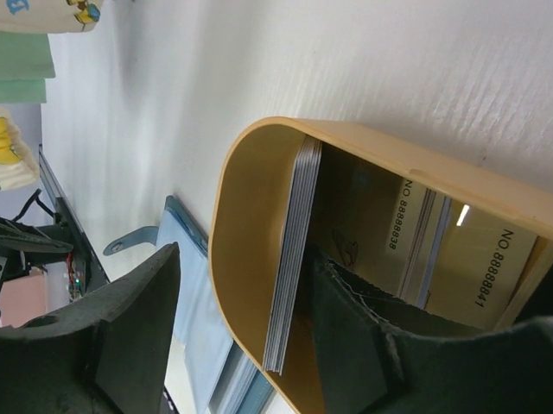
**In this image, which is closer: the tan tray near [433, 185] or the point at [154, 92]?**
tan tray near [433, 185]

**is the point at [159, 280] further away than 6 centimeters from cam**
yes

